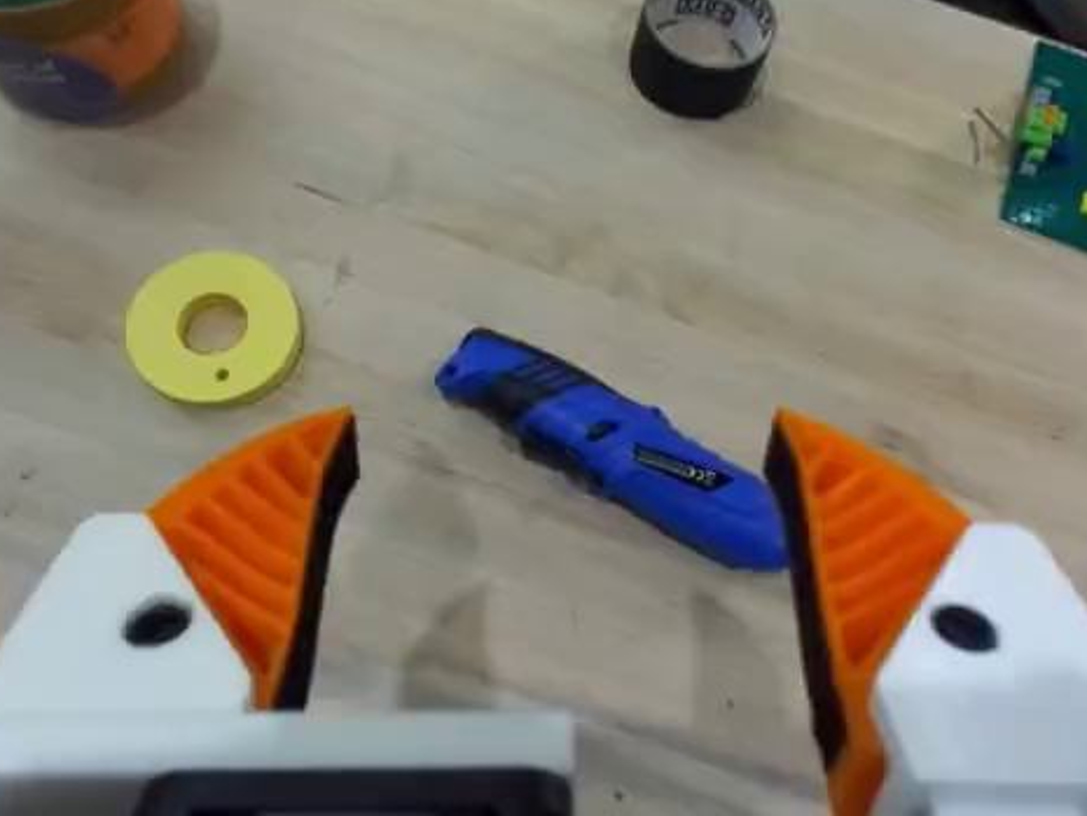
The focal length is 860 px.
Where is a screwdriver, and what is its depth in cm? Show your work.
Position in the image: (613, 450)
Edges: (597, 492), (646, 405)
Apparent size = sqrt((646 - 597)^2 + (492 - 405)^2) = 100 px
Actual size ≈ 5.2 cm
Depth = focal length * actual size / apparent size = 860 * 5.2 / 100 = 44.7 cm
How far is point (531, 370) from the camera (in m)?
0.443
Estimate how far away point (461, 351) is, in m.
0.449
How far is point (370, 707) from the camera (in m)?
0.414
